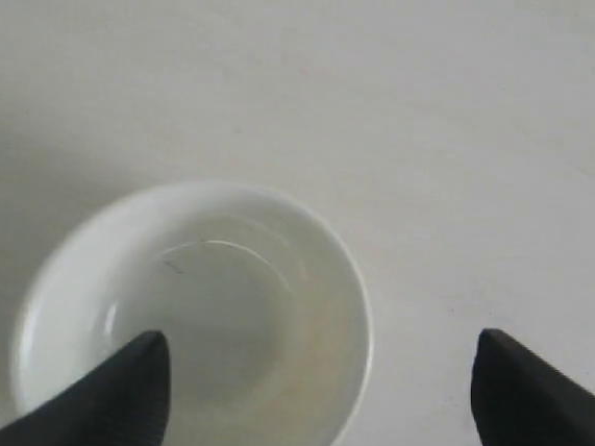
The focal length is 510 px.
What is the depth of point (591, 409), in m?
0.083
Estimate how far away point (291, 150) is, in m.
0.257
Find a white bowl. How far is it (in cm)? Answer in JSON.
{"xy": [252, 291], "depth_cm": 24.5}
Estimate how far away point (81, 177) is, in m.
0.233
